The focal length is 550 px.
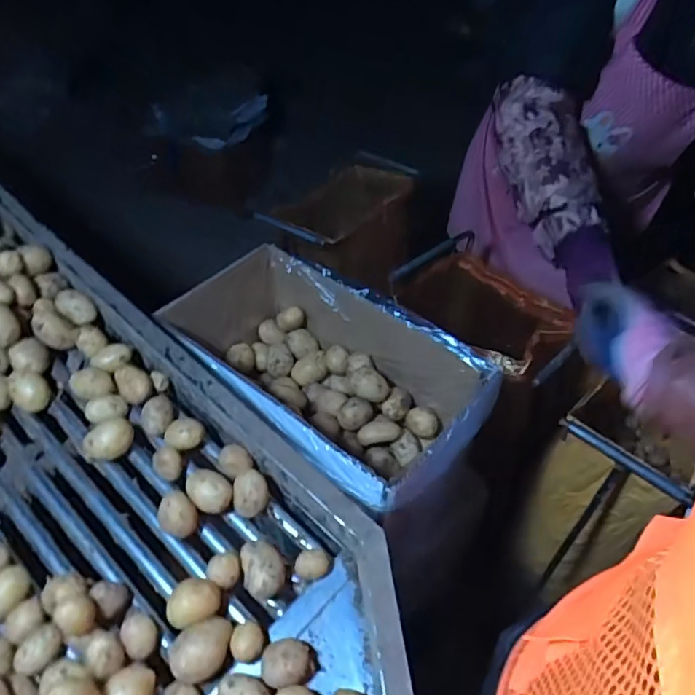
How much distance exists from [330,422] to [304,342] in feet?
0.555

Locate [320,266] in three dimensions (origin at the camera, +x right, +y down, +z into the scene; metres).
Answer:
(-0.041, -0.123, 0.826)

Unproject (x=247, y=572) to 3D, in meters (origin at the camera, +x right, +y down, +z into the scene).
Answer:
(-0.098, 0.219, 0.533)

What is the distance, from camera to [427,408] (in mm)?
812

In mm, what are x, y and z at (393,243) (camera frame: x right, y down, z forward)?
(111, -250, 1314)

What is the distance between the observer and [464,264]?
3.456ft

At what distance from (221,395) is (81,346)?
21.0 cm

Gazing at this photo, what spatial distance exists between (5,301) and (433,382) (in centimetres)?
55.2

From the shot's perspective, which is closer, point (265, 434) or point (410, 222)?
point (265, 434)

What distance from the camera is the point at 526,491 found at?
1058 mm

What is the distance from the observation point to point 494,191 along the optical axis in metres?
1.189

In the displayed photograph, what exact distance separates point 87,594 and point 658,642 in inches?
18.46

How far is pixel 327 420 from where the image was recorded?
0.814 m

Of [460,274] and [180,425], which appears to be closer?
[180,425]

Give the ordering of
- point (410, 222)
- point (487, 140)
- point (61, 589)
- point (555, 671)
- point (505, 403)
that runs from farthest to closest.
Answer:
1. point (410, 222)
2. point (487, 140)
3. point (505, 403)
4. point (61, 589)
5. point (555, 671)

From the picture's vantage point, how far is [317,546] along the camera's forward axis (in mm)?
577

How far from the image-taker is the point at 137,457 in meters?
0.635

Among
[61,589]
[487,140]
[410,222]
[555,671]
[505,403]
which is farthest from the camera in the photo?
[410,222]

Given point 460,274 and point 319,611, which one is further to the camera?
point 460,274

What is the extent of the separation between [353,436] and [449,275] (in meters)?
0.417

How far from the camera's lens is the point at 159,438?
2.108 ft

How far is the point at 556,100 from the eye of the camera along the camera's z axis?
2.660 ft

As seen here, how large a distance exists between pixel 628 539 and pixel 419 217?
787 millimetres
